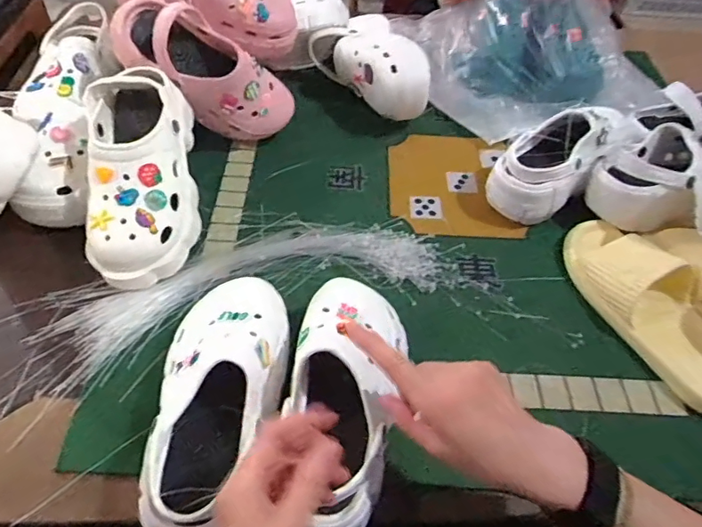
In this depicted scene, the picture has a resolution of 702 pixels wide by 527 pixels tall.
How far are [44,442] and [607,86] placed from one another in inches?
35.14

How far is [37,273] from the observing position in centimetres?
64.0

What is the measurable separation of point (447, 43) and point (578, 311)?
59.5 cm

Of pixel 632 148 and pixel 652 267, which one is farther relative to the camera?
pixel 632 148

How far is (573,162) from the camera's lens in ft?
2.230

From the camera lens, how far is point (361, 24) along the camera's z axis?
34.19 inches

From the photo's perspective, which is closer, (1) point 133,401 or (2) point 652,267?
(1) point 133,401

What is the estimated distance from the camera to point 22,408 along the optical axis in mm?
519

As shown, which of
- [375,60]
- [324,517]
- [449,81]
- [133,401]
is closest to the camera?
[324,517]

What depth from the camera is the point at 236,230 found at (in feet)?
2.259

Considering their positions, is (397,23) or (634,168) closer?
(634,168)

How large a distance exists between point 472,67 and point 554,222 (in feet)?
1.009

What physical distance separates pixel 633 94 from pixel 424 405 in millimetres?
732

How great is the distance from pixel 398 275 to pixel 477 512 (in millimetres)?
275

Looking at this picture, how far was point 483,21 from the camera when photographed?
2.917 ft

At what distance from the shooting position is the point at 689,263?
61.8cm

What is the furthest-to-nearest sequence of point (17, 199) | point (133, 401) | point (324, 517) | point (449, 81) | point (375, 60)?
point (449, 81) → point (375, 60) → point (17, 199) → point (133, 401) → point (324, 517)

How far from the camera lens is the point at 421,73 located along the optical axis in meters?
0.751

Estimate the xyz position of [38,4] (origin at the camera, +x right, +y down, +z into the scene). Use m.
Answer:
(-0.584, -0.485, 0.964)

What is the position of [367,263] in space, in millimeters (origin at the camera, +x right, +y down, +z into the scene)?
(21, 1, 640)

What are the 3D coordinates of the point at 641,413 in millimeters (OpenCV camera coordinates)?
(307, 158, 547)

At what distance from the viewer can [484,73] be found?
0.852 meters

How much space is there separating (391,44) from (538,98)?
264 mm
